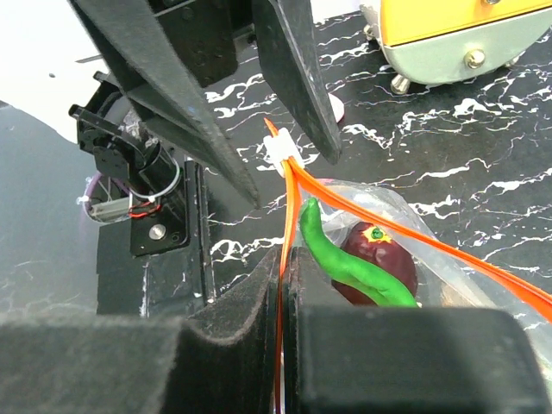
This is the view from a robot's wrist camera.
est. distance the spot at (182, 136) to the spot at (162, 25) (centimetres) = 4.9
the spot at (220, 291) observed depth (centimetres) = 39.9
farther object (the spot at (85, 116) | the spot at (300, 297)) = spot at (85, 116)
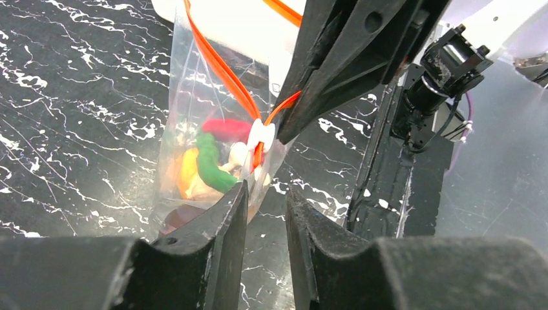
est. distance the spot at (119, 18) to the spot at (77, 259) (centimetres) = 60.5
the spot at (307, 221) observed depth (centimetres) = 9.6
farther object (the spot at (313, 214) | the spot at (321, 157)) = spot at (321, 157)
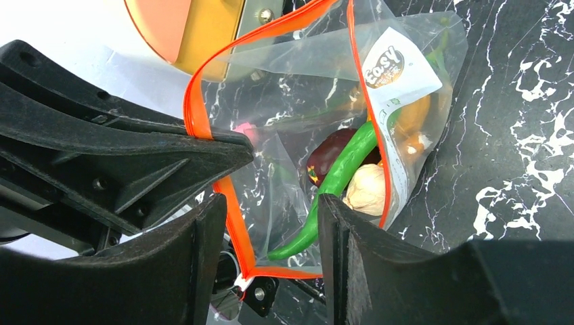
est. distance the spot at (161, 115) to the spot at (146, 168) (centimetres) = 3.0
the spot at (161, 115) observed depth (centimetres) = 15.8
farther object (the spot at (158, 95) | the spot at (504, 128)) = spot at (158, 95)
